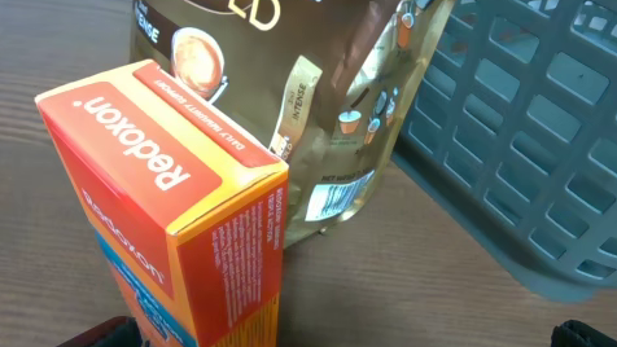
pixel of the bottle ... bottle not visible
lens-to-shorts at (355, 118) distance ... shorts not visible
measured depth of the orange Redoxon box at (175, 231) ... 0.099 m
